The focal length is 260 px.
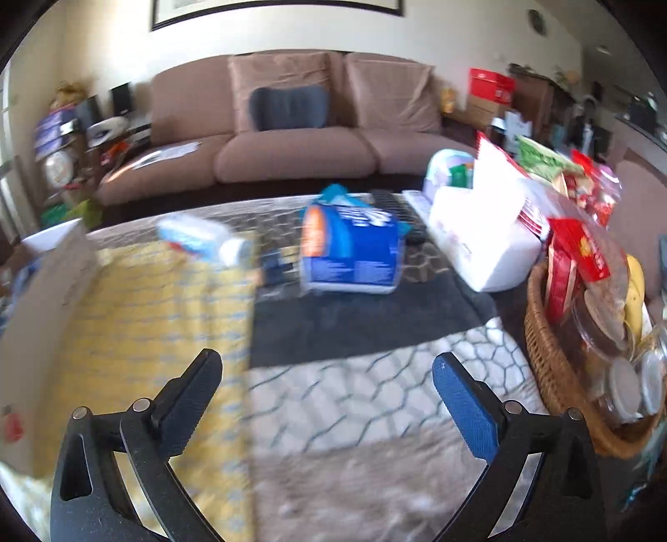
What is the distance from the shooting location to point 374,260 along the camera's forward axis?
0.260 metres

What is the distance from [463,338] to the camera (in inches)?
10.42

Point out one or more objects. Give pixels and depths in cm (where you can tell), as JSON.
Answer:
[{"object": "brown sofa", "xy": [292, 137], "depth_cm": 93.4}, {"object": "patterned tablecloth", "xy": [359, 400], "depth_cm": 21.7}, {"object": "wicker basket", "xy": [555, 367]}, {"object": "white tissue pack", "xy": [480, 237], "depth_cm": 29.3}]

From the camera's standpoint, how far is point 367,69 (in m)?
1.075

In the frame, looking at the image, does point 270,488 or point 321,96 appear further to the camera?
point 321,96

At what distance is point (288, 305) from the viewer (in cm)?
30.2

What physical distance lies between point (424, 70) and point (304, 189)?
3.728 ft

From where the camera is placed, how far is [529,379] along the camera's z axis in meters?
0.212

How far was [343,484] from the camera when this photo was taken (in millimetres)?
157

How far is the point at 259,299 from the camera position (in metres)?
0.306

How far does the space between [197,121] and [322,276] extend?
1388 millimetres

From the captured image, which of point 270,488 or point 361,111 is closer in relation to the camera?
point 270,488

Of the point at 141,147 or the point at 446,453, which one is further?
the point at 141,147

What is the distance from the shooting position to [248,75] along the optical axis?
0.984 m

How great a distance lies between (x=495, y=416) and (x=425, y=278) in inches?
11.56

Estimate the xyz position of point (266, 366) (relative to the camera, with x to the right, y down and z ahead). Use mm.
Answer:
(-61, 89, 240)

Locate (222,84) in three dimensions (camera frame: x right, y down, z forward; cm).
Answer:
(-56.8, -104.5, 102.0)

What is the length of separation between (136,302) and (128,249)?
166 millimetres
